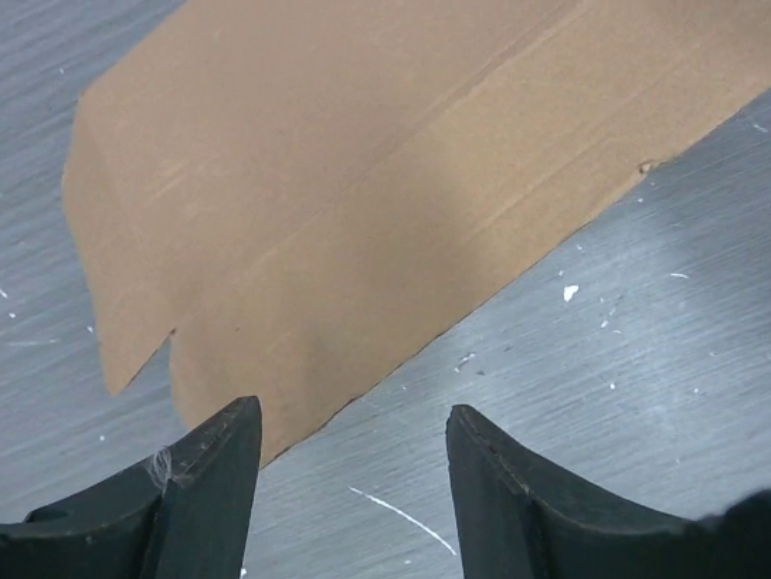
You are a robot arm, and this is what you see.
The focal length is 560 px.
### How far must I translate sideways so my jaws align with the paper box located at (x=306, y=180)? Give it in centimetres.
Should be 1.6 centimetres to the left.

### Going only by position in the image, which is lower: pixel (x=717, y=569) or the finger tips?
Pixel (x=717, y=569) is lower in the image.

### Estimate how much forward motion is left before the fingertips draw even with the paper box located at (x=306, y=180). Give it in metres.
About 0.087 metres along the axis.

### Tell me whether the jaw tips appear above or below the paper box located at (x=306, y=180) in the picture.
The jaw tips appear below the paper box located at (x=306, y=180) in the picture.

